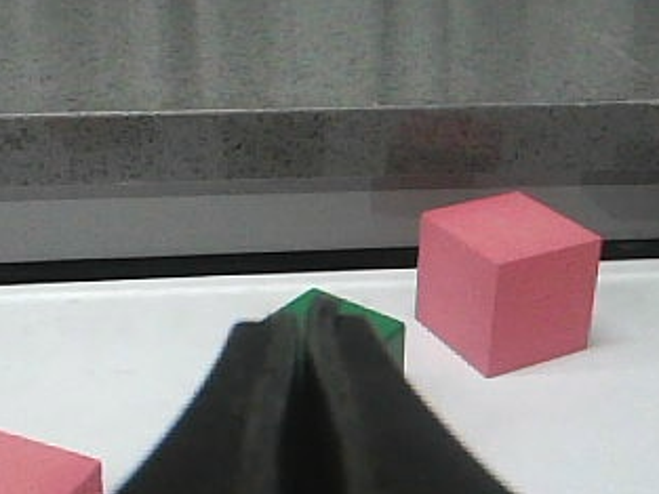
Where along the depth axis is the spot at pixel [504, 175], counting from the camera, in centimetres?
About 54.6 centimetres from the camera.
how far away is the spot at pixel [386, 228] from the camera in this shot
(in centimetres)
That's 56.2 centimetres.
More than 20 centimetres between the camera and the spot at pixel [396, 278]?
yes
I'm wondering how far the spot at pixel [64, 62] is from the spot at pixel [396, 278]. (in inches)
roughly 8.9 inches
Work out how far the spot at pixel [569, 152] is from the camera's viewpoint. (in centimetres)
Looks like 54.1 centimetres.
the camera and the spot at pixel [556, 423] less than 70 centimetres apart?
yes
